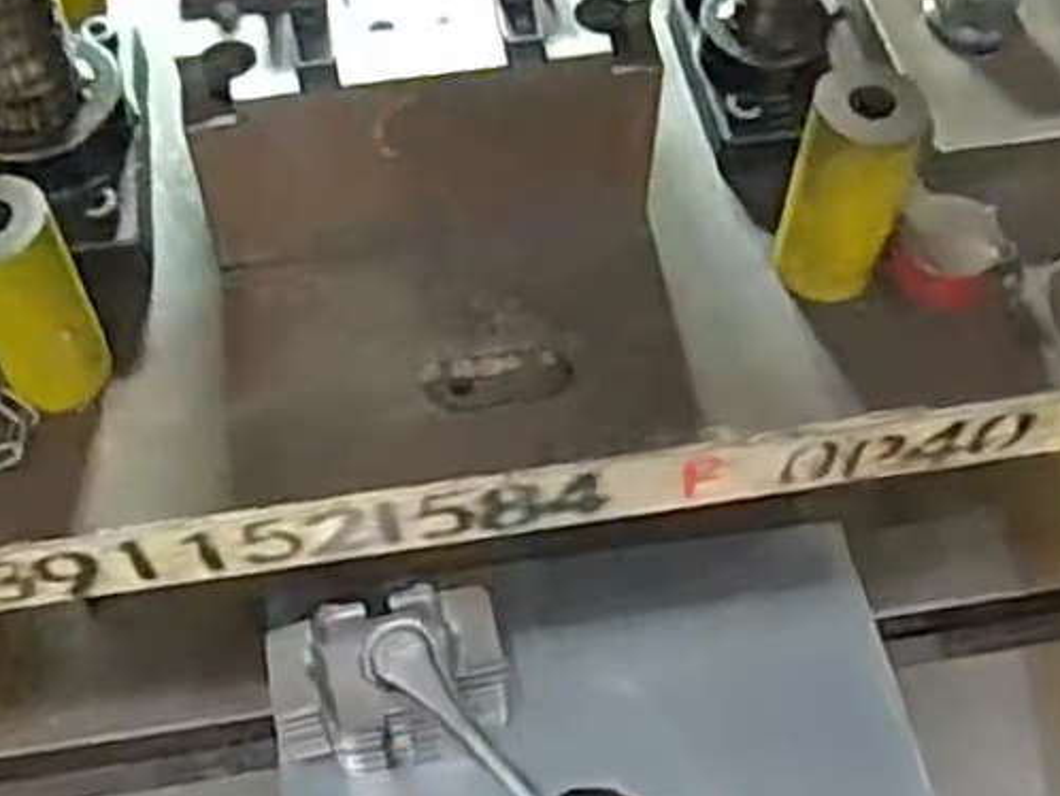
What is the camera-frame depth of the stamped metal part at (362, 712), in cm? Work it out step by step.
Opposite edges: (267, 679), (511, 679)
Real size across the line of sight ≈ 9.8 cm
Size in the image = 511 - 267 = 244 px
Focal length ≈ 1380 px
Depth = focal length * real size / size in the image = 1380 * 9.8 / 244 = 55.4 cm
